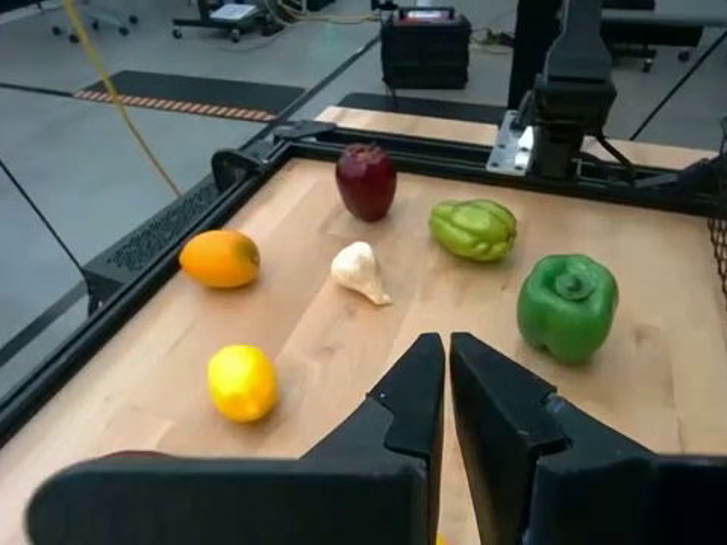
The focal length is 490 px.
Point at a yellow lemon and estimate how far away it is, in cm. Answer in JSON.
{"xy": [244, 388], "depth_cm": 36.2}
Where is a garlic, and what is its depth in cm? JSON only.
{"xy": [355, 271], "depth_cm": 47.3}
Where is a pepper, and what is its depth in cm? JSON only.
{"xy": [570, 292], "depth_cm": 38.4}
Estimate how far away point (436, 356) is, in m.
0.09
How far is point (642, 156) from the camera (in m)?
0.69
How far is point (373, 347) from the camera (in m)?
0.44
